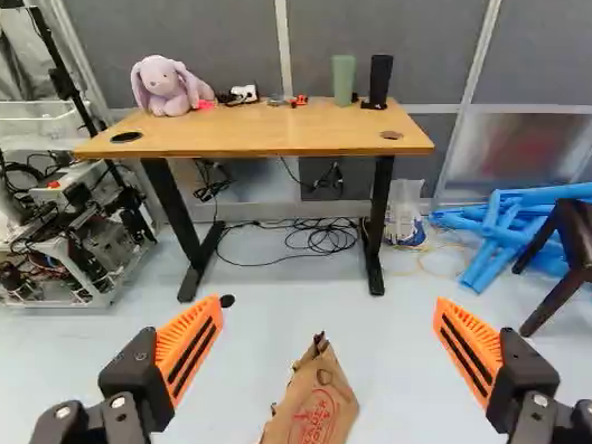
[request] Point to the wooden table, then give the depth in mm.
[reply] x=265, y=133, 868 millimeters
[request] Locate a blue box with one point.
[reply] There isn't a blue box in this view.
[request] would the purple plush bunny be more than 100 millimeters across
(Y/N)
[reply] Y
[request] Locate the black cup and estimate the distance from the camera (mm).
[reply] x=378, y=78, 1107 millimeters
